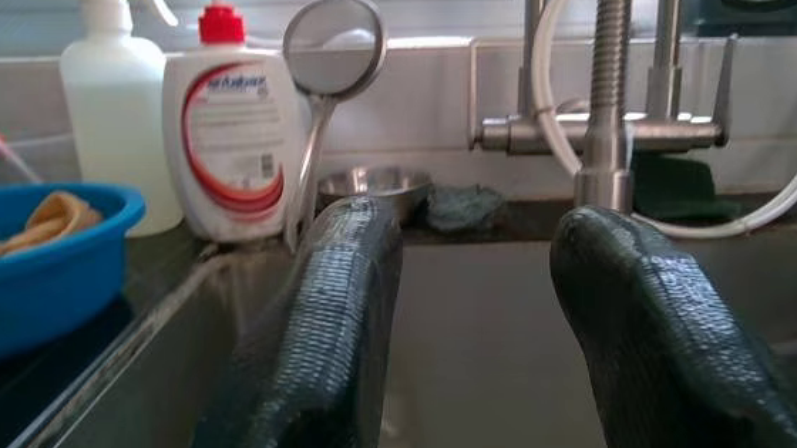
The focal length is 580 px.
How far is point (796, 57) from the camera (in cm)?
45.4
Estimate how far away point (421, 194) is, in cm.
42.3
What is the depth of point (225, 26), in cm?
38.4
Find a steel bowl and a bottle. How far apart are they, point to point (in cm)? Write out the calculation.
Steel bowl: pixel (403, 188), depth ≈ 42.8 cm
Bottle: pixel (113, 70), depth ≈ 38.9 cm
Difference across the image ≈ 20.9 cm
Depth difference = 42.8 - 38.9 = 3.9 cm
Straight-line distance = √(difference across the image² + depth difference²) = √(20.9² + 3.9²) = 21.3 cm
